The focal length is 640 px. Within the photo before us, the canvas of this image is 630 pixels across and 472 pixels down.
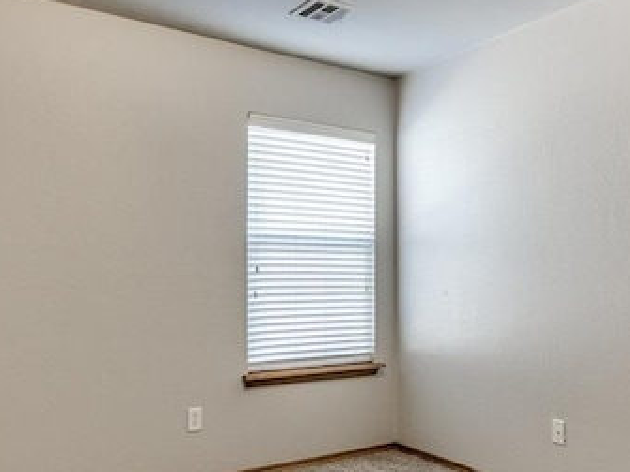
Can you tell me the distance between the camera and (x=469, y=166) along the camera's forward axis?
11.9 ft

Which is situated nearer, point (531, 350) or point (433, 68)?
point (531, 350)

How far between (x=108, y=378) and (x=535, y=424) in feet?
7.01

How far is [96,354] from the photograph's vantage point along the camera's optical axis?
3112 mm

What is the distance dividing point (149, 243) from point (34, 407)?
93 centimetres

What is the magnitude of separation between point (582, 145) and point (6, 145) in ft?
8.72

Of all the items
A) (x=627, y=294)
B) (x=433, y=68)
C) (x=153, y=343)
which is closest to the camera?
(x=627, y=294)

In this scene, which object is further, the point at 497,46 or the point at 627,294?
the point at 497,46

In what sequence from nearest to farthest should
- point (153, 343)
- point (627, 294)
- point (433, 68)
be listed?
1. point (627, 294)
2. point (153, 343)
3. point (433, 68)

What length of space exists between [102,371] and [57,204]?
83 centimetres

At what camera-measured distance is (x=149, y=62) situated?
10.9ft

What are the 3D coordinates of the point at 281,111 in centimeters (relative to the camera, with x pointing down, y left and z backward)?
(-71, 19, -374)

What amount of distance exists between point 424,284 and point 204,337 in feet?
4.52

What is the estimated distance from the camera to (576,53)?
9.99 ft

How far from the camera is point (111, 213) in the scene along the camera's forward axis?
3.19 metres

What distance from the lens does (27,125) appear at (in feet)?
9.86

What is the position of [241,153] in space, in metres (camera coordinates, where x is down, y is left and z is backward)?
(-0.45, 0.40, -3.59)

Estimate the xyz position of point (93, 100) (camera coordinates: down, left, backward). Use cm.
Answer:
(-65, 107, -317)

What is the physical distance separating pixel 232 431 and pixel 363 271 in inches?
50.1

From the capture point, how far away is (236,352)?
3.51 meters

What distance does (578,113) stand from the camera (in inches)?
119

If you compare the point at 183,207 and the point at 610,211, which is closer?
the point at 610,211

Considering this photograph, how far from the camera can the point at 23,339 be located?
2.95 metres
